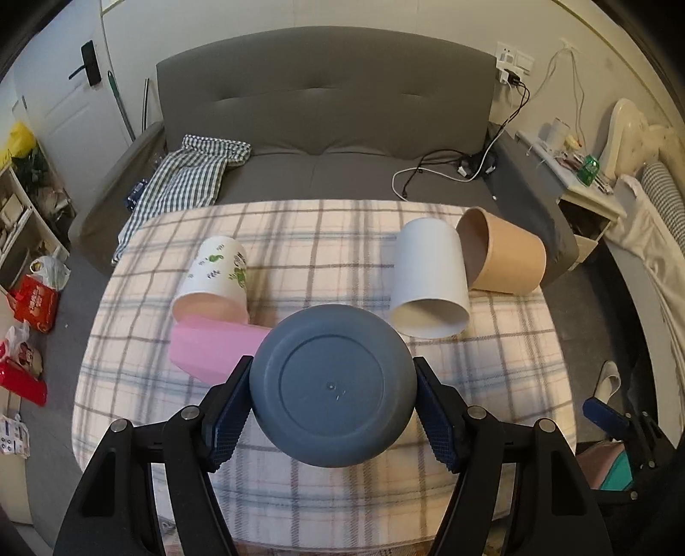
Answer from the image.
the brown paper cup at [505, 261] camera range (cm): 21
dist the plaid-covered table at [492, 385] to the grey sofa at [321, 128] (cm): 82
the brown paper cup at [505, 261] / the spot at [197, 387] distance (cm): 31
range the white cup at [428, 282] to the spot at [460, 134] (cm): 79
